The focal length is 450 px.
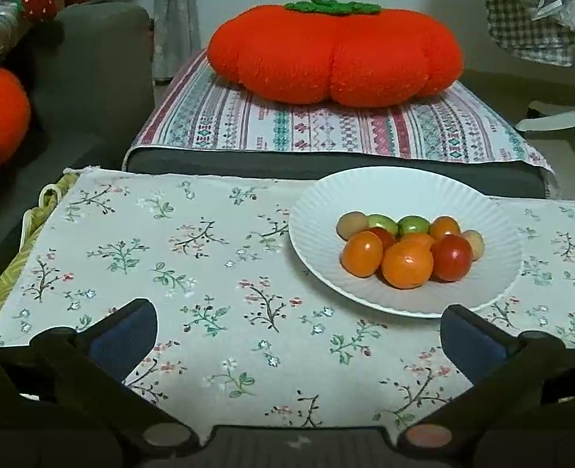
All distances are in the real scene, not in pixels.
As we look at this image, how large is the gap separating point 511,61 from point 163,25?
64.20 inches

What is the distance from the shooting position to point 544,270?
40.6cm

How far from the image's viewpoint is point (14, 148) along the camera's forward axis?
0.437 meters

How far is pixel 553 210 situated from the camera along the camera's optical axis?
49.2 cm

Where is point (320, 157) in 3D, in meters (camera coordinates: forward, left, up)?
(0.524, -0.038, 0.090)

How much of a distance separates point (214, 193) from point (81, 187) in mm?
150

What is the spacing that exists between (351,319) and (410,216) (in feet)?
0.417

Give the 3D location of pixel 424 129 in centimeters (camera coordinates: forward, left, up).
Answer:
(54.3, -17.6, 13.2)

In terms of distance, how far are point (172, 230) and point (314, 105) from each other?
0.264m

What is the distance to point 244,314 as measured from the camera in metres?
0.355

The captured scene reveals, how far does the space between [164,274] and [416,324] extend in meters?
0.223

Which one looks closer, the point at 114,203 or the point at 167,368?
the point at 167,368

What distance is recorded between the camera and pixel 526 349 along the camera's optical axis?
84 mm

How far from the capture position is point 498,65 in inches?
73.53

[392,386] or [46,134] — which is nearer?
[392,386]

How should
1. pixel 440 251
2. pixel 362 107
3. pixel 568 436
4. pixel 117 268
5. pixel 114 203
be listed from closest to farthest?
1. pixel 568 436
2. pixel 440 251
3. pixel 117 268
4. pixel 114 203
5. pixel 362 107

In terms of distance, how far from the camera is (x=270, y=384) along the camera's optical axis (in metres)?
0.304

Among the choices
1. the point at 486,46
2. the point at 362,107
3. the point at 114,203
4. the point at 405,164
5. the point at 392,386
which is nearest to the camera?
the point at 392,386

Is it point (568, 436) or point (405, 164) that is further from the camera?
point (405, 164)

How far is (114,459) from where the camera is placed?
2.14 inches

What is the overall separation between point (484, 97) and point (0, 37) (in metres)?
1.921

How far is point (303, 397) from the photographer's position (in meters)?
0.296

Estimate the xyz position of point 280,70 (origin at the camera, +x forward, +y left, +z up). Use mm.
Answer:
(515, 9, 197)
